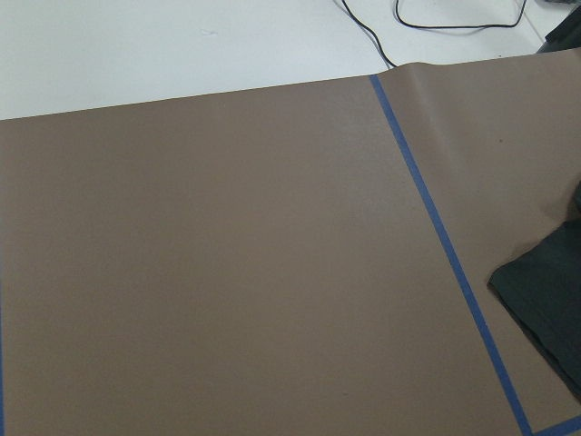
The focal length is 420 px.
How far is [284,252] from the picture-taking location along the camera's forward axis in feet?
1.285

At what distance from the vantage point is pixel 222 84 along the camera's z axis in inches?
23.14

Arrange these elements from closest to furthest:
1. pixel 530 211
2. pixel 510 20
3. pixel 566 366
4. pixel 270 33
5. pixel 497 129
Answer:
pixel 566 366 → pixel 530 211 → pixel 497 129 → pixel 270 33 → pixel 510 20

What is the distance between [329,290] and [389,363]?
8.1cm

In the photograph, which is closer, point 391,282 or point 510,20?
point 391,282

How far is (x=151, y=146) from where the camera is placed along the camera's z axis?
0.416m

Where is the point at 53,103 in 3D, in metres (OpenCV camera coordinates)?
(-0.302, -0.149, 0.535)

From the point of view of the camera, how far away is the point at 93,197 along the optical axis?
387mm

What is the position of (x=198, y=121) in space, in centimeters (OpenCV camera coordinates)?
(-9.6, -10.2, 43.6)

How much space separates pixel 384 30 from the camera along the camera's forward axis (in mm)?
681

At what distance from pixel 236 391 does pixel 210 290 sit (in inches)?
3.38

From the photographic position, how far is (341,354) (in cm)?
36.2

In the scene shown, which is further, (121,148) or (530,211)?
(530,211)

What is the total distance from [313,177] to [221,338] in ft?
0.590

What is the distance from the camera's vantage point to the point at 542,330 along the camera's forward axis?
39.3cm

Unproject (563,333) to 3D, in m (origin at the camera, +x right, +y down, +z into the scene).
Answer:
(0.255, 0.106, 0.393)

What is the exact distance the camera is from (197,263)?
0.376 m

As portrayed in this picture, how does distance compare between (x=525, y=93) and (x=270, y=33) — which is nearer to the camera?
(x=525, y=93)

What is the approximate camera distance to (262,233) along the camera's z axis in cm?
39.6

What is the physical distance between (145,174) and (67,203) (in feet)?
0.238

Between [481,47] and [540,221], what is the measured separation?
0.388 m

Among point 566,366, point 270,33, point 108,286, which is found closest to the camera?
point 108,286

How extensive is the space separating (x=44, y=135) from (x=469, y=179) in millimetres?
434
